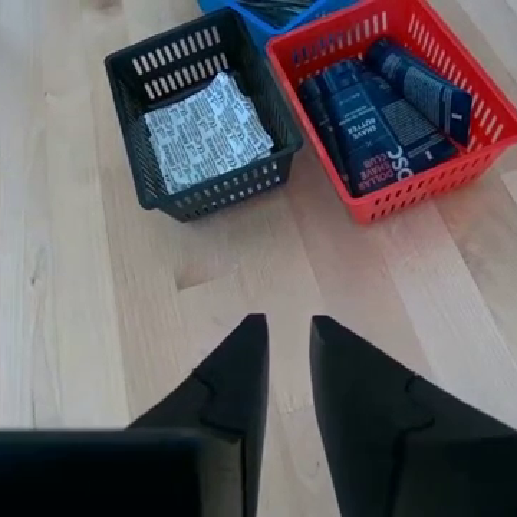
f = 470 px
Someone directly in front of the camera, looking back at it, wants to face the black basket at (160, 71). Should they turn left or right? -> right
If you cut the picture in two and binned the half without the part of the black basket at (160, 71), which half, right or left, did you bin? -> right
